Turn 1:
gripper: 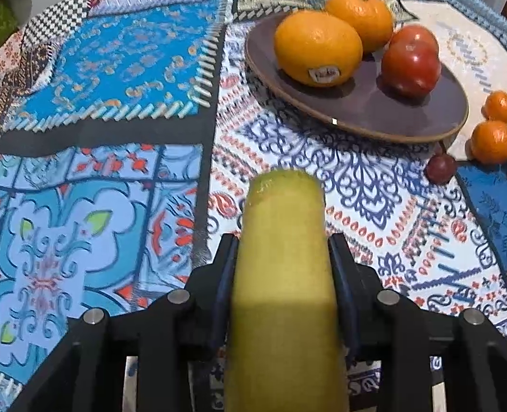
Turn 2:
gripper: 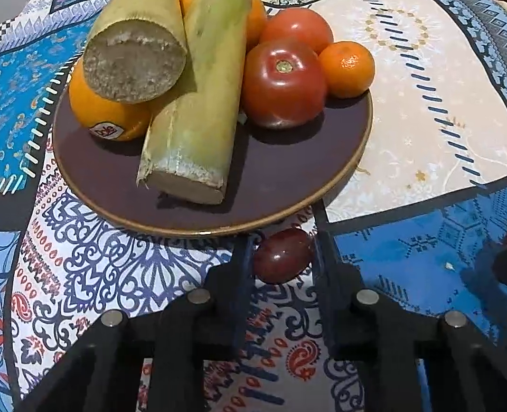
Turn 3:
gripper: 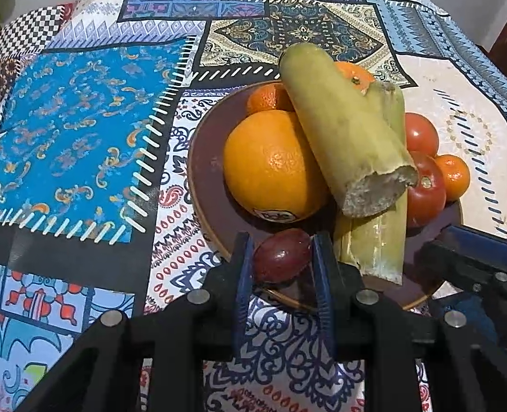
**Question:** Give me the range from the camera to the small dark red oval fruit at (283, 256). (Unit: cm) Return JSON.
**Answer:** {"estimate_cm": 12.2}

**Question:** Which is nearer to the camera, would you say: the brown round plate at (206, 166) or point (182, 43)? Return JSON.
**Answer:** {"estimate": "brown round plate at (206, 166)"}

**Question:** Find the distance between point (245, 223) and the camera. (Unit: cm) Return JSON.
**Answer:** {"estimate_cm": 16.1}

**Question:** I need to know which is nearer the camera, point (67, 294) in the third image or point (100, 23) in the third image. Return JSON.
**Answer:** {"estimate": "point (67, 294) in the third image"}

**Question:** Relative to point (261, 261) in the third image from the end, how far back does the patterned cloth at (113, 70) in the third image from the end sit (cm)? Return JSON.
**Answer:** {"estimate_cm": 12.2}

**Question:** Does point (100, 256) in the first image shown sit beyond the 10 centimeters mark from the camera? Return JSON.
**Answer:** {"estimate": true}

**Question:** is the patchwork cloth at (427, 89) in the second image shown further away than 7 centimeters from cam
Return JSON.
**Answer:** {"estimate": true}

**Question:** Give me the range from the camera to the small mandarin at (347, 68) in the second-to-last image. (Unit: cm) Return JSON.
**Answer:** {"estimate_cm": 14.0}

